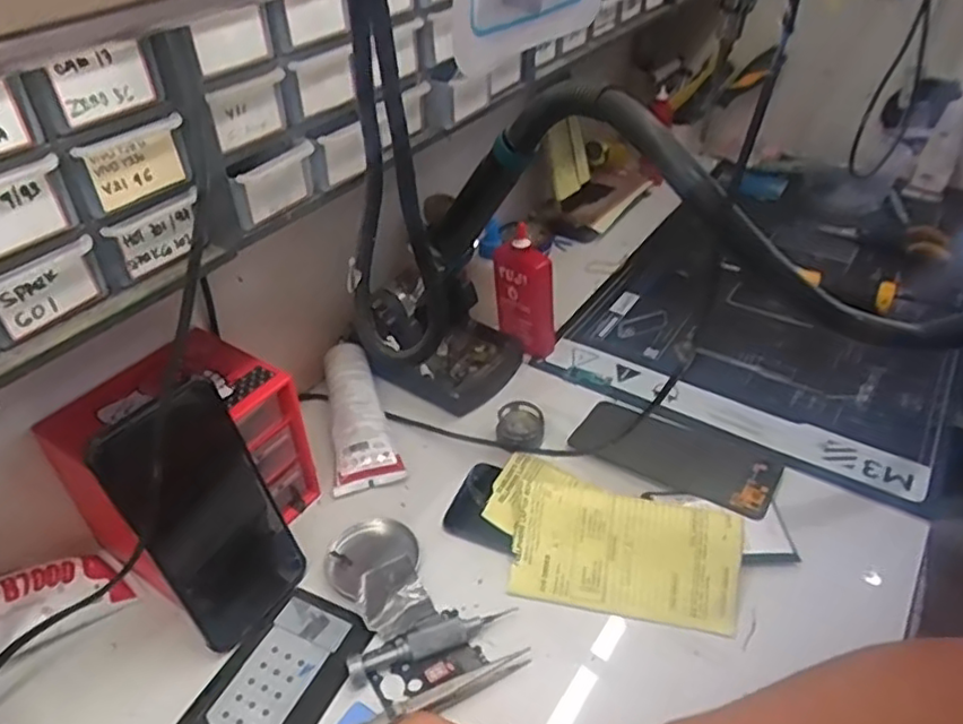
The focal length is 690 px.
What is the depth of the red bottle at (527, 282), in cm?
64.1
